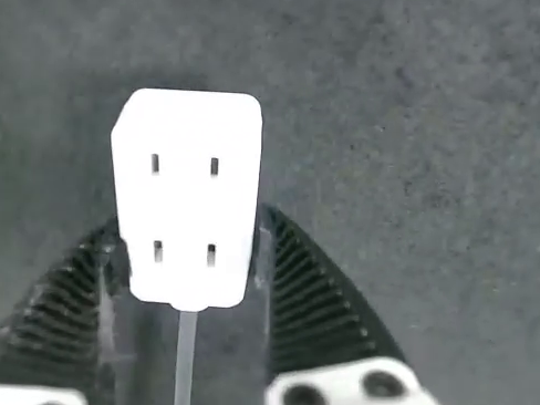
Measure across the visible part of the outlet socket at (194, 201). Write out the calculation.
Real span ≈ 3.1 cm
Endpoints: (115, 196), (255, 205)
Apparent span = √((255 − 115)² + (205 − 196)²) = 140 px
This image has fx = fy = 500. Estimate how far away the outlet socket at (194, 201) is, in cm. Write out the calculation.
Depth = focal length × real span ÷ apparent span = 500 × 3.1 ÷ 140 = 11.1 cm
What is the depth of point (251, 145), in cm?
10.5
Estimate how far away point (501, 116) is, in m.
0.133
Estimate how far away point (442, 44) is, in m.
0.123
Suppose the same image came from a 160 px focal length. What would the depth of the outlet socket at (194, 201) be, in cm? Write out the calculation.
Depth = focal length × real span ÷ apparent span = 160 × 3.1 ÷ 140 = 3.5 cm
